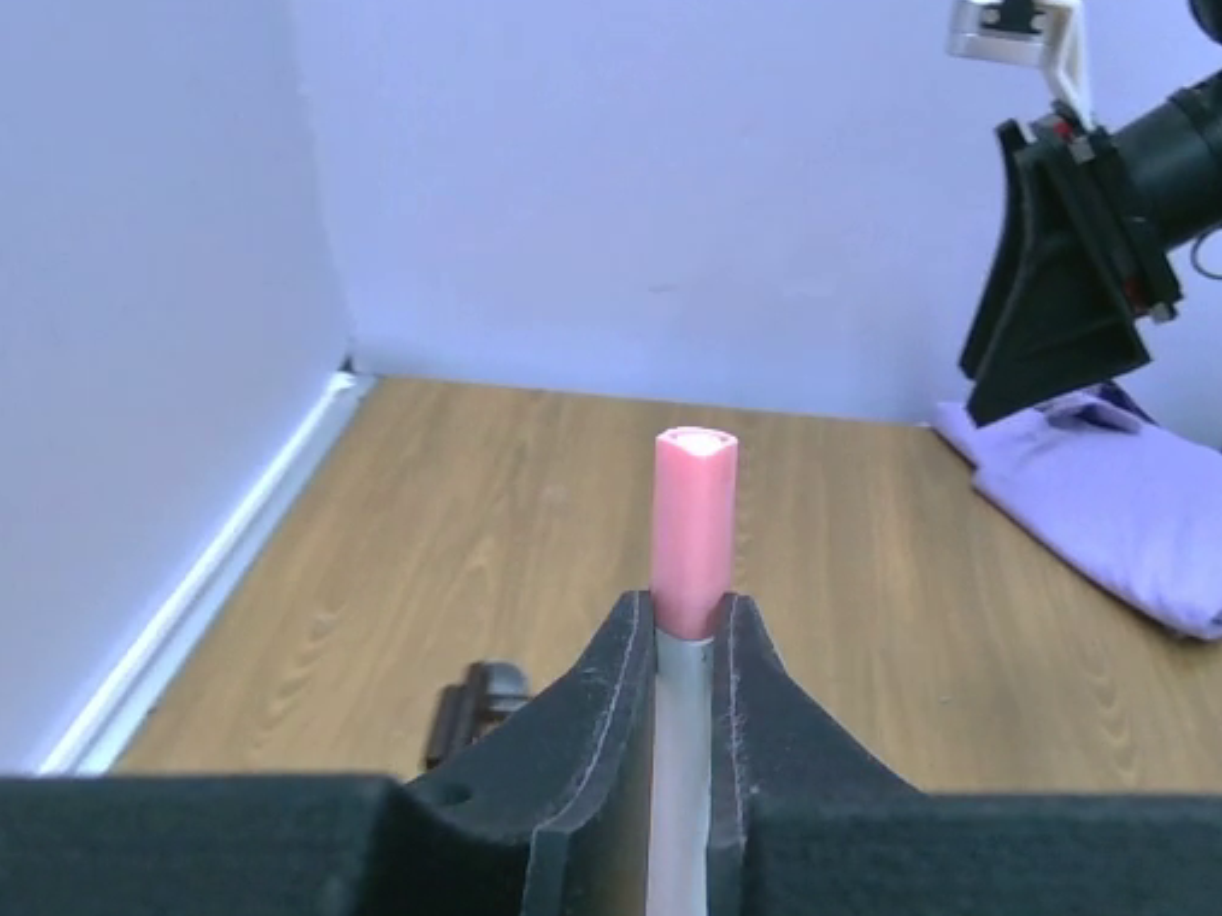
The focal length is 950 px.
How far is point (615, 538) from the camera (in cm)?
62.1
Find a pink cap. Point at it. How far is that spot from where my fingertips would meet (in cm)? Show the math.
Where the fingertips would meet: at (691, 615), depth ≈ 14.9 cm
Pink cap: at (690, 507), depth ≈ 14.0 cm
Ahead = object depth - fingertip depth = 14.0 - 14.9 = -0.9 cm
Right of the fingertips ≈ 0.0 cm
Down from the fingertips ≈ -1.7 cm
Total distance = √(ahead² + right² + down²) = √((-0.9)² + 0.0² + (-1.7)²) = 1.9 cm
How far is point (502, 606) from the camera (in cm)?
56.6
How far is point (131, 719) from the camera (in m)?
0.490
